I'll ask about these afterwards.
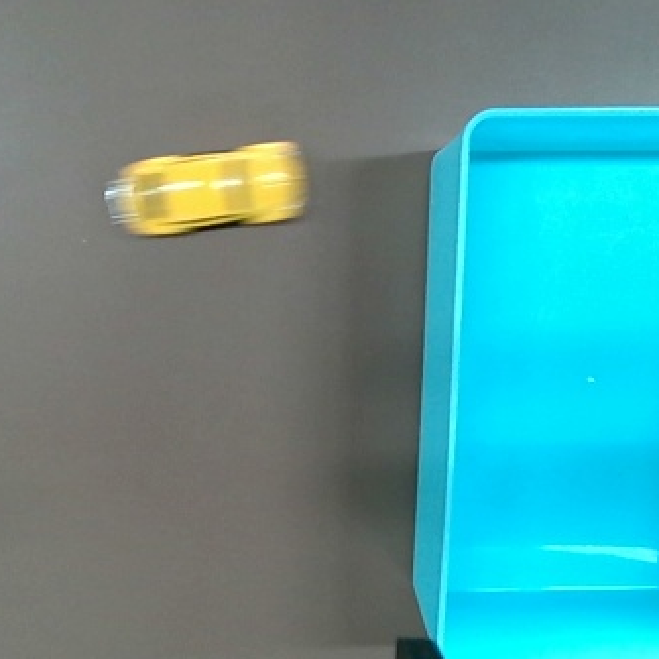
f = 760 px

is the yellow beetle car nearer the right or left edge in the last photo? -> left
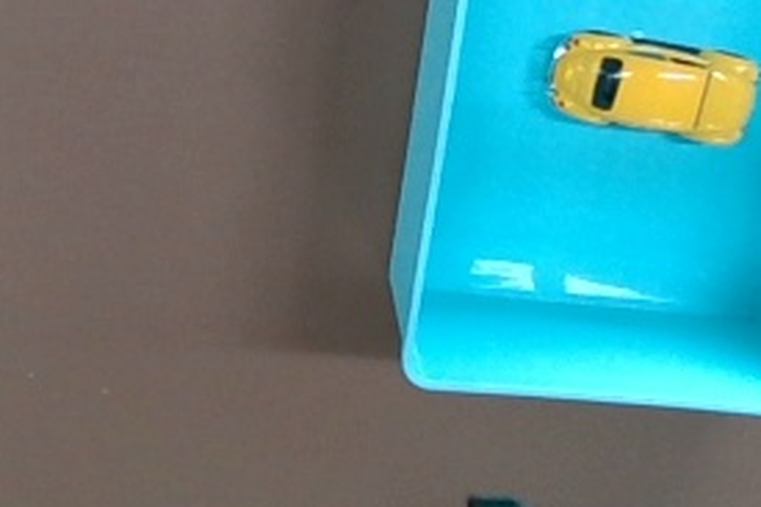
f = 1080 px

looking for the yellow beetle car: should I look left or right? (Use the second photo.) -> right
